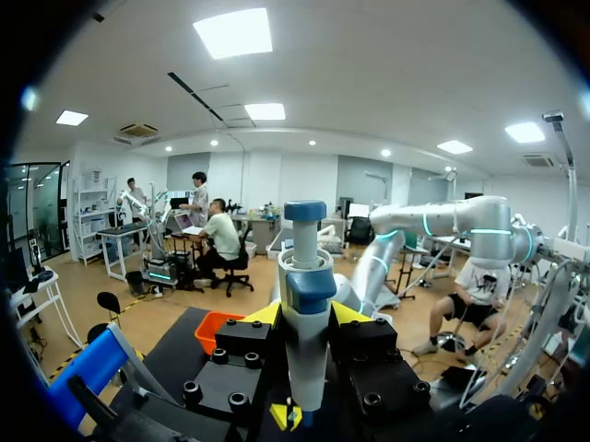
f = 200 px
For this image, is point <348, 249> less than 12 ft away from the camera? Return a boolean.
false
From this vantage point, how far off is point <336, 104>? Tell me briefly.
Maybe 7.8 ft.
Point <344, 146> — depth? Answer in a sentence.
I'd estimate 14.2 ft.
